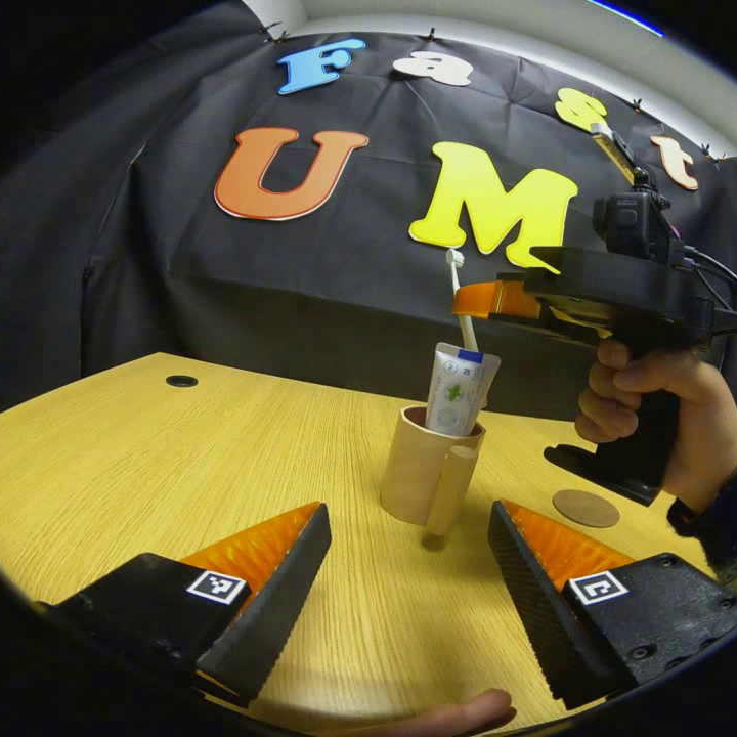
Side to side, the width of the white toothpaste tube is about 4.1 cm.
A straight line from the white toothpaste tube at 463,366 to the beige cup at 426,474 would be 9.8 cm long.
